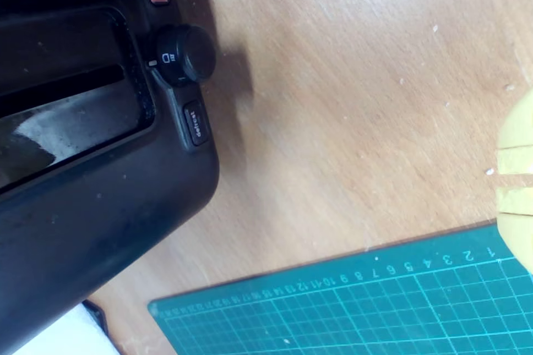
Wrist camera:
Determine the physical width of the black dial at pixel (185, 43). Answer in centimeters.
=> 3.8
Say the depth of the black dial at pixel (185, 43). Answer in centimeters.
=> 24.7
